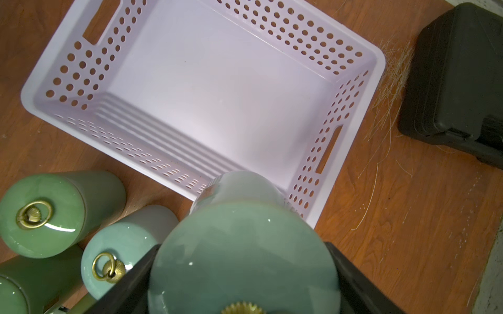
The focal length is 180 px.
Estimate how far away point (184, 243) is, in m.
0.065
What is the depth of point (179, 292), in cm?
6.2
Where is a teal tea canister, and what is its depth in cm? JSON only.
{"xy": [242, 261], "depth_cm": 6.2}
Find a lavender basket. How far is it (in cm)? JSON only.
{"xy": [218, 82], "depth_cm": 27.6}
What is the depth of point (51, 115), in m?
0.186
